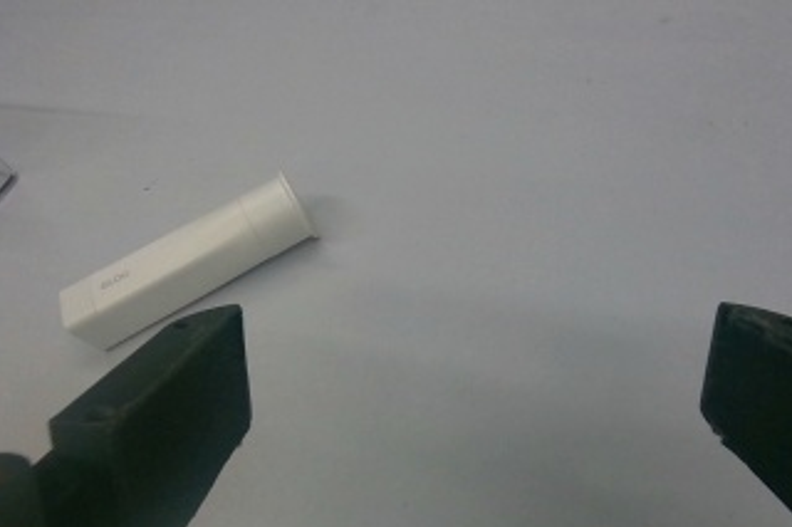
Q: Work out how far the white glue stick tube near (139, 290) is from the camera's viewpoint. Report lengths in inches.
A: about 7.0 in
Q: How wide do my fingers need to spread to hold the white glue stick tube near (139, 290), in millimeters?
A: about 24 mm
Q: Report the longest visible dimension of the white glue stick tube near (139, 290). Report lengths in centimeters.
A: about 8.5 cm
